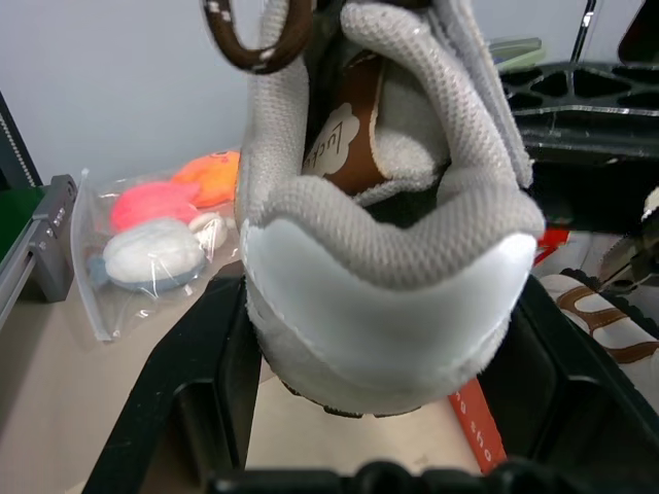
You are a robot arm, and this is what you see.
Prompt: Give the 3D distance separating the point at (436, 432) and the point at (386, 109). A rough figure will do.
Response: 10 in.

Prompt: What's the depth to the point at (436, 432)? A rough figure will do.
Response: 10 in.

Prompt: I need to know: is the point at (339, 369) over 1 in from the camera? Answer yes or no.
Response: Yes.

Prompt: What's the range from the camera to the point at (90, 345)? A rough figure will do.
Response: 13 in.

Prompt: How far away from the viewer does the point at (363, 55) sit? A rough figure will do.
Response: 3 in.

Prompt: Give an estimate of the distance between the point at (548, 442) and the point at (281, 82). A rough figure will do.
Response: 3 in.

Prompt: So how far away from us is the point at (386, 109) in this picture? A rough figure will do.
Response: 3 in.

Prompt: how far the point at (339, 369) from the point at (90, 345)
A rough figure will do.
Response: 13 in.

